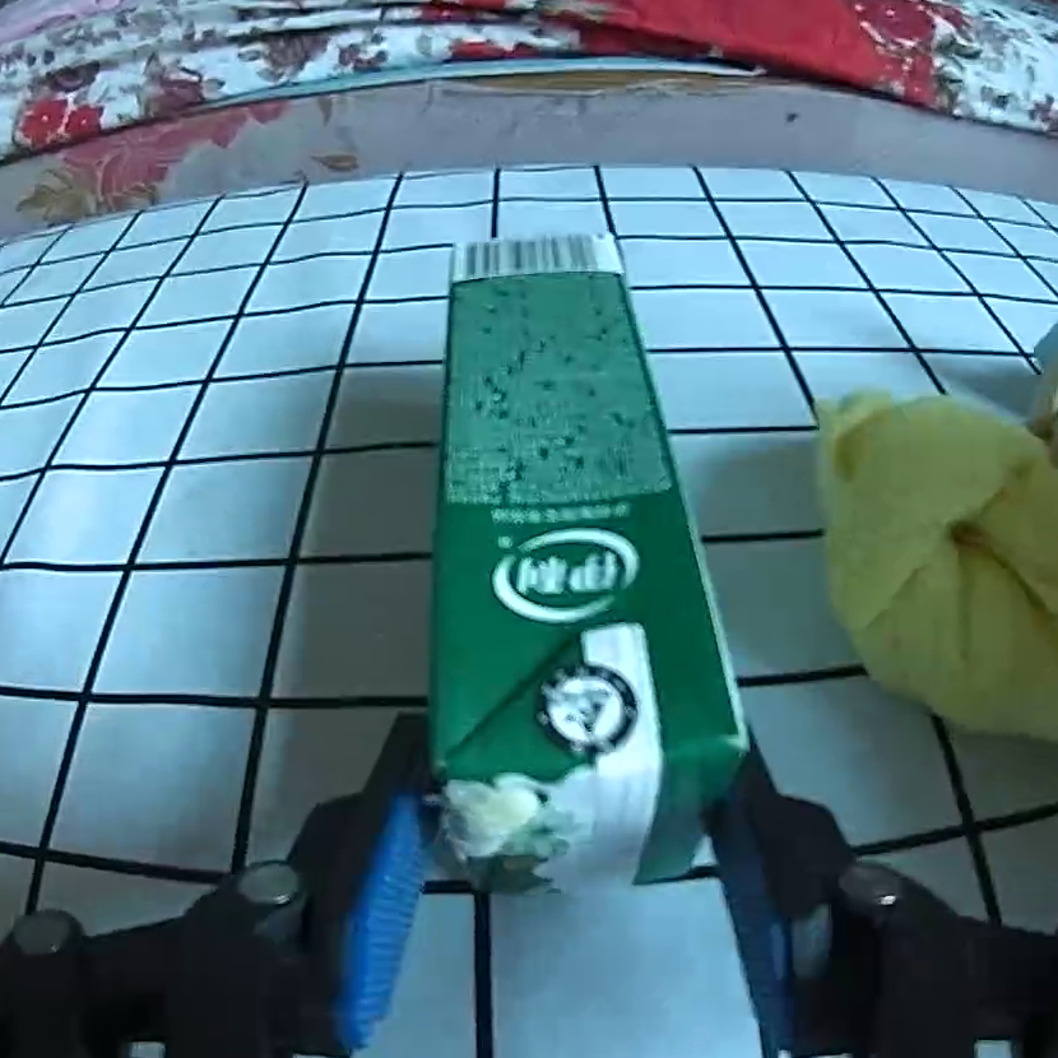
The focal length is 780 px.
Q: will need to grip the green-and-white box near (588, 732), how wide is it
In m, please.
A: 0.036 m
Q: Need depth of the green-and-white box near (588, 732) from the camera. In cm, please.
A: 9.0 cm
